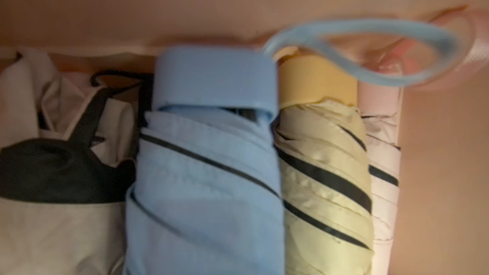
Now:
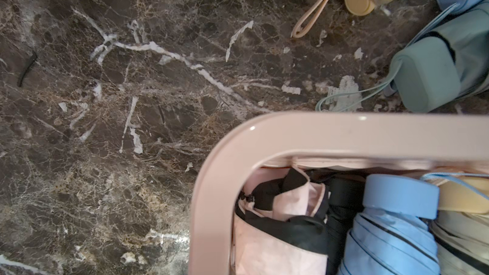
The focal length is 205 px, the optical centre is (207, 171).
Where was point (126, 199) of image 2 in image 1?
out of view
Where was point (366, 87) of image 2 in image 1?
out of view
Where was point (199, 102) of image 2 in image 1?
out of view
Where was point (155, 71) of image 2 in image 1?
out of view
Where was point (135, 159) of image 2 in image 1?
out of view
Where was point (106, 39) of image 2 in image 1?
out of view
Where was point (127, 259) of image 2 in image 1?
out of view
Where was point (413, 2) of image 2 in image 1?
out of view
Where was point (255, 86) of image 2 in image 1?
out of view
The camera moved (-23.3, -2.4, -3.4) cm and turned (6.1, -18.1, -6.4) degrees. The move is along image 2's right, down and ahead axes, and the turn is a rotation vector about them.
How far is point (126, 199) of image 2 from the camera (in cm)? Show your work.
Same point in image 1: out of view, so can't triangulate
Estimated depth ~ 21.1 cm
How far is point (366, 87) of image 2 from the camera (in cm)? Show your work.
Same point in image 1: out of view, so can't triangulate
Estimated depth ~ 18.5 cm
